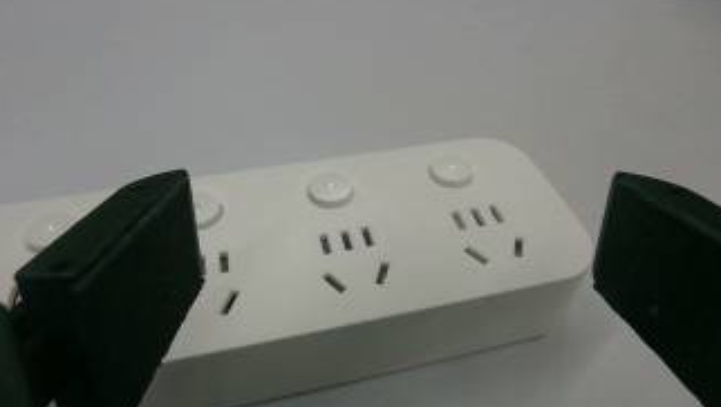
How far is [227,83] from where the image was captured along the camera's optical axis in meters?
0.271

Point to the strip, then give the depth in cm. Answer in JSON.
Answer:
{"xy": [359, 253], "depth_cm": 14.1}

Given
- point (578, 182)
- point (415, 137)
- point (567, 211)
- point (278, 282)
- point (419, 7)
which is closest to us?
point (278, 282)

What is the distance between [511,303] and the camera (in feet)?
0.450

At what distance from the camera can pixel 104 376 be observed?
0.220 ft

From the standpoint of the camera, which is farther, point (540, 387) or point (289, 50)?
point (289, 50)

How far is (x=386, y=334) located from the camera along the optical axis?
5.18 inches

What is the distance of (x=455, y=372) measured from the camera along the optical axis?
0.484ft

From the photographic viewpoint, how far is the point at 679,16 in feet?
1.140

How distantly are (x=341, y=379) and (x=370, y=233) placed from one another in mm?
44

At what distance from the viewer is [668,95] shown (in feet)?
0.879

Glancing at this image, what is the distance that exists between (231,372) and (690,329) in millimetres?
102

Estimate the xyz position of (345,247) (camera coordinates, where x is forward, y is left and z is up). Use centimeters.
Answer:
(14.5, 0.4, -1.3)

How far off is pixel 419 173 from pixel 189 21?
0.797 feet

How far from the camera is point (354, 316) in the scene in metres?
0.126

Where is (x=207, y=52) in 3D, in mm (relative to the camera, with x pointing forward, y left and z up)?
(299, 93, 92)

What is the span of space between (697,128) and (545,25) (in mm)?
129

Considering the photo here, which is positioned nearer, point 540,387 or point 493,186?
point 540,387
